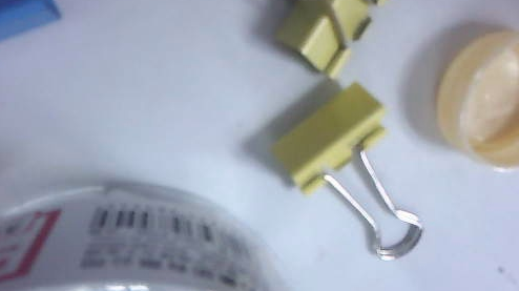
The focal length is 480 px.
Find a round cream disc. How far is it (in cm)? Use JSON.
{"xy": [513, 99], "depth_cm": 12.0}
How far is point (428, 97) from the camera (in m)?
0.12
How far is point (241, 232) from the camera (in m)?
0.12
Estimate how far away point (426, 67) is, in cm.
11.7
